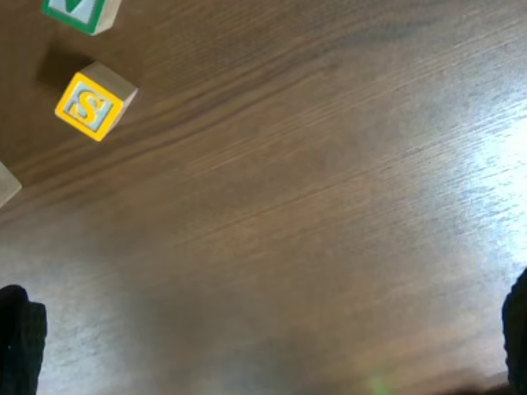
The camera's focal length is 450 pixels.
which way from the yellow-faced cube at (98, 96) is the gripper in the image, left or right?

Right

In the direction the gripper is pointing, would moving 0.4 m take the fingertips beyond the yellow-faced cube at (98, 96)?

Yep

